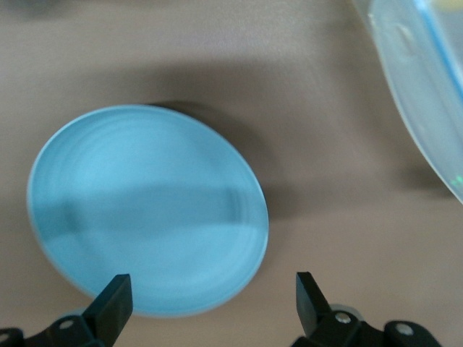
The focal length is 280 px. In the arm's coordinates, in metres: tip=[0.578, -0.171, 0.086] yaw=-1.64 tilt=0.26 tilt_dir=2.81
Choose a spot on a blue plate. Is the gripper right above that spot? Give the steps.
Blue plate: pixel (140, 193)
Where the gripper would land: (227, 203)
Offset right in the picture ~ -0.078 m
Offset up in the picture ~ 0.009 m
Picture right, in the arm's axes = (cos(yaw), sin(yaw)) = (cos(-1.64), sin(-1.64)) = (-0.069, -0.998)
Picture up, in the arm's axes = (-sin(yaw), cos(yaw)) = (0.998, -0.069)
Move = offset right * picture right + offset up * picture up = -0.078 * (-0.069, -0.998) + 0.009 * (0.998, -0.069) = (0.014, 0.077) m
Goal = tip + move = (0.578, -0.171) + (0.014, 0.077) = (0.592, -0.094) m
Length of the move = sqrt(0.014**2 + 0.077**2) = 0.078 m
Lined up (within 0.02 m)? 0.078 >= 0.02, so no
